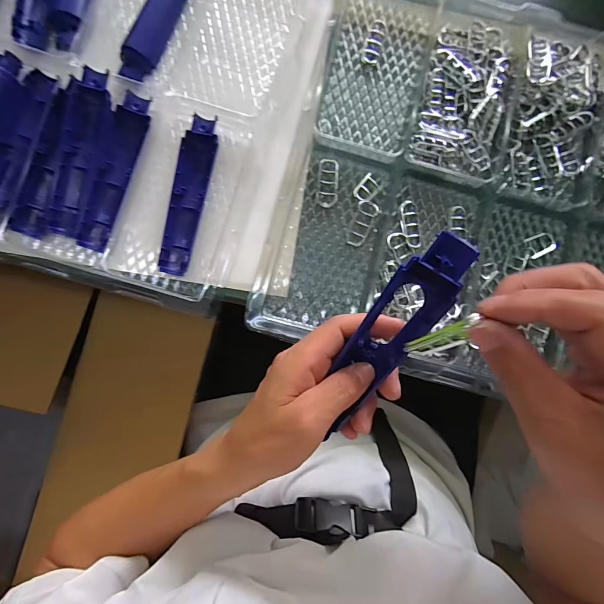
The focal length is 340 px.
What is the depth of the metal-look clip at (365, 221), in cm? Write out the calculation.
Edge pixels: (371, 201), (355, 247)
Physical size: about 5.3 cm
Size in pixels = sqrt((371 - 355)^2 + (247 - 201)^2) = 49 px
Distance = focal length * physical size / size in pixels = 340 * 5.3 / 49 = 36.8 cm
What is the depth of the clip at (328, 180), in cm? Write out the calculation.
Edge pixels: (327, 158), (326, 208)
Physical size: about 5.5 cm
Size in pixels = sqrt((327 - 326)^2 + (208 - 158)^2) = 50 px
Distance = focal length * physical size / size in pixels = 340 * 5.5 / 50 = 37.4 cm
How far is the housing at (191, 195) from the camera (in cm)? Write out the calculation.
Edge pixels: (205, 118), (167, 274)
Physical size: about 16.8 cm
Size in pixels = sqrt((205 - 167)^2 + (274 - 118)^2) = 161 px
Distance = focal length * physical size / size in pixels = 340 * 16.8 / 161 = 35.5 cm
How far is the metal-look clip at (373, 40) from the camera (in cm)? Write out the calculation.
Edge pixels: (379, 19), (368, 65)
Physical size: about 5.5 cm
Size in pixels = sqrt((379 - 368)^2 + (65 - 19)^2) = 47 px
Distance = focal length * physical size / size in pixels = 340 * 5.5 / 47 = 39.8 cm
